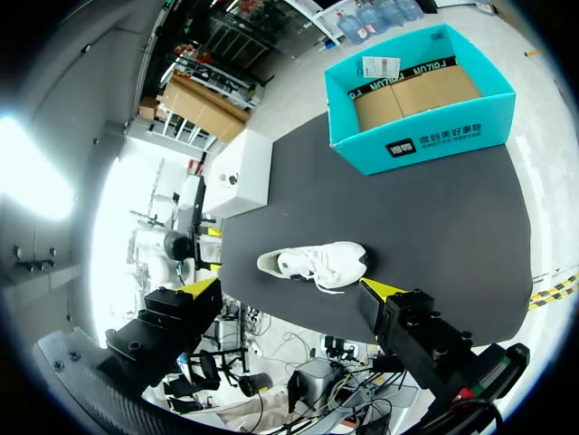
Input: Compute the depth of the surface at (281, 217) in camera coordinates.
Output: 0.66 m
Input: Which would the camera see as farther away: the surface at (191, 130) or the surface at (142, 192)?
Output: the surface at (191, 130)
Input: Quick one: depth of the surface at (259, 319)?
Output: 1.76 m
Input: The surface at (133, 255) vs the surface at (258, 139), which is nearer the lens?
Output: the surface at (258, 139)
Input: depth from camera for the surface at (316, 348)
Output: 1.11 m
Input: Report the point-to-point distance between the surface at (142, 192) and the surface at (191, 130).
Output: 2.16 m
